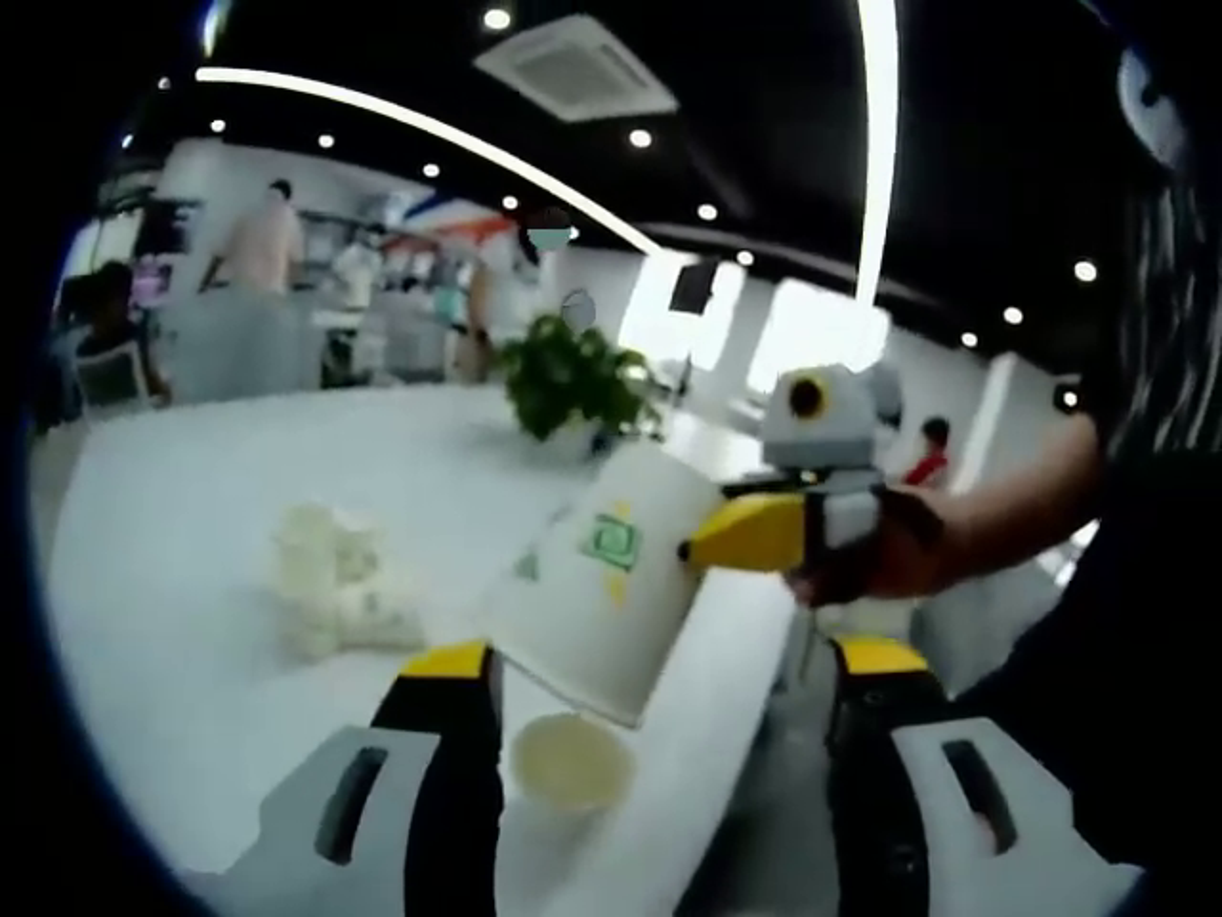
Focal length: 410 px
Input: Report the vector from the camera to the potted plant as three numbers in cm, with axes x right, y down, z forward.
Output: (-14.9, -16.8, 76.1)
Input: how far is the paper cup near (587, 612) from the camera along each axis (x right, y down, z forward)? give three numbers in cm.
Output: (-1.9, 3.9, 10.8)
